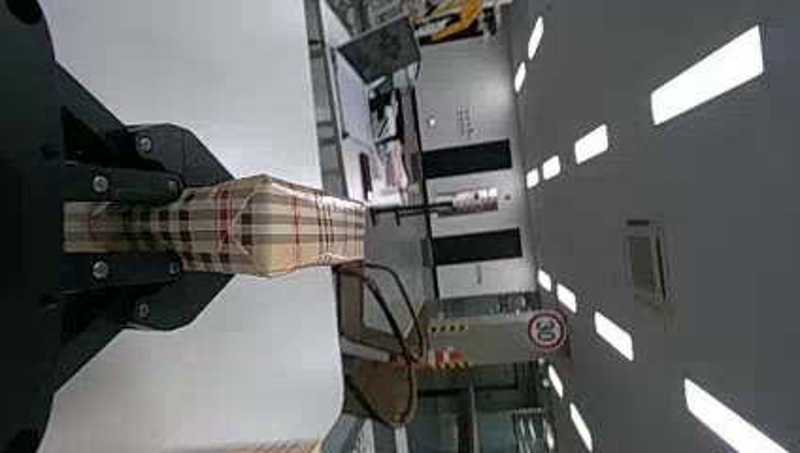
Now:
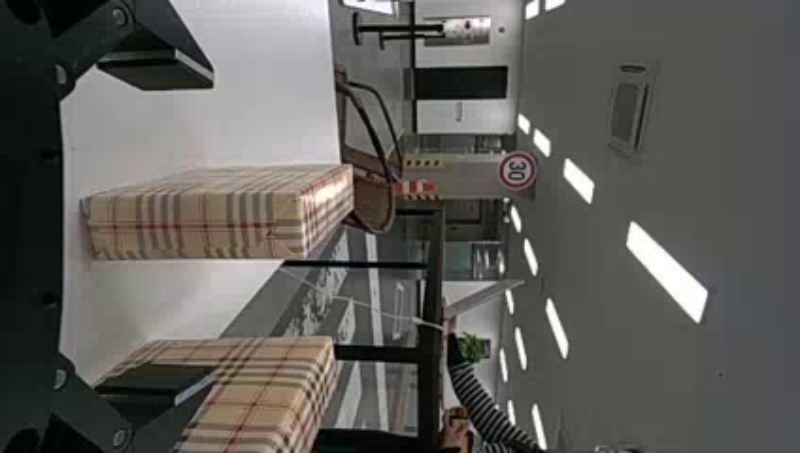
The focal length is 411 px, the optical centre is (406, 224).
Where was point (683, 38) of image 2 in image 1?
[678, 193]
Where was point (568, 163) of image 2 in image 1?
[599, 316]
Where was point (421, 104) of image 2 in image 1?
[441, 270]
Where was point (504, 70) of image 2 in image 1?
[516, 231]
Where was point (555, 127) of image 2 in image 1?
[577, 281]
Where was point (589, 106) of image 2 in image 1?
[606, 259]
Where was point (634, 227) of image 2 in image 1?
[691, 386]
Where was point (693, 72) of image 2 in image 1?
[698, 222]
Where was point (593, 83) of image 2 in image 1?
[604, 238]
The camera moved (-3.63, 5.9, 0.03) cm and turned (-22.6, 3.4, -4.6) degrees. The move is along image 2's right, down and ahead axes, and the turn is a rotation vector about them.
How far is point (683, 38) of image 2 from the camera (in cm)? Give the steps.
Same point in image 1: (678, 193)
Lens distortion: small
With the camera's turn undone = (678, 193) rotated by (22.6, -3.4, 4.6) degrees = (678, 44)
Parallax in y = 44 − 38 = 6 px, too small to triangulate
Depth ≈ 304.1 cm
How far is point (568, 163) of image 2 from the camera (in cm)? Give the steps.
Same point in image 1: (599, 316)
Lens distortion: small
With the camera's turn undone = (599, 316) rotated by (22.6, -3.4, 4.6) degrees = (566, 165)
Parallax in x = 566 − 568 = -2 px, too small to triangulate
Depth ≈ 595.2 cm
